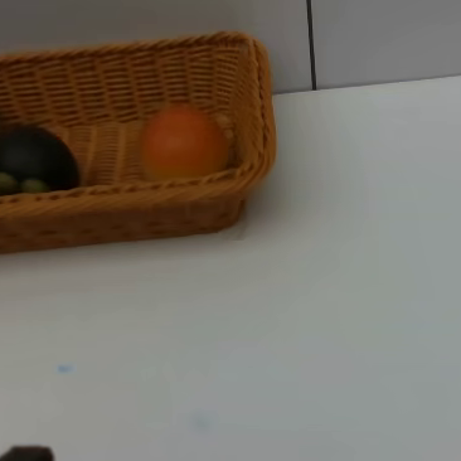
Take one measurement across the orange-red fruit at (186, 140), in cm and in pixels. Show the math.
True size ≈ 6.2 cm
Edges: (142, 144), (226, 137)
Size in pixels = √((226 - 142)² + (144 - 137)²) = 84 px
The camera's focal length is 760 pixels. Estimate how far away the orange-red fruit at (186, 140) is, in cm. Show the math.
Depth = focal length · true size / size in pixels = 760 · 6.2 / 84 = 56.1 cm
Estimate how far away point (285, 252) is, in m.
0.537
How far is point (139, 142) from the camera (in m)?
0.562
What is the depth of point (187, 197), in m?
0.494
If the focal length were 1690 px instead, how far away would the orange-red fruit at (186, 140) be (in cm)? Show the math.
Depth = focal length · true size / size in pixels = 1690 · 6.2 / 84 = 124.7 cm
